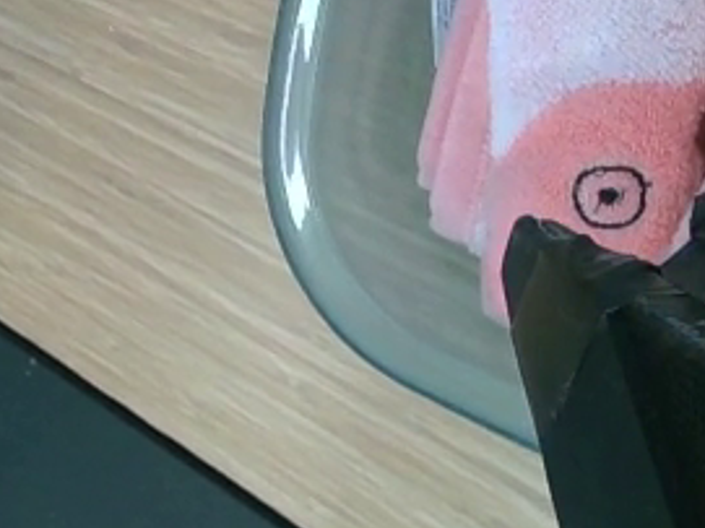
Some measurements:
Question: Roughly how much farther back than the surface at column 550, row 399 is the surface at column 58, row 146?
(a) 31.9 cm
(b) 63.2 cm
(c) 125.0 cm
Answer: (a)

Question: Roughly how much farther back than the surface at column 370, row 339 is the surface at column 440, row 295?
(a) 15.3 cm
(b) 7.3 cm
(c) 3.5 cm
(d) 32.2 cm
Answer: (b)

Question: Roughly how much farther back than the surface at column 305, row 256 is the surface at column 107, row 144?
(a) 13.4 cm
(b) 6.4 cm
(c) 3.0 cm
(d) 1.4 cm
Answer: (a)

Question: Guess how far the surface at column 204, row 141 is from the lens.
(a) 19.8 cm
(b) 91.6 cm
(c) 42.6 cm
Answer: (c)

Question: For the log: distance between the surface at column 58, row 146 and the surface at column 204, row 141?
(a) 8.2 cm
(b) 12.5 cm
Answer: (a)

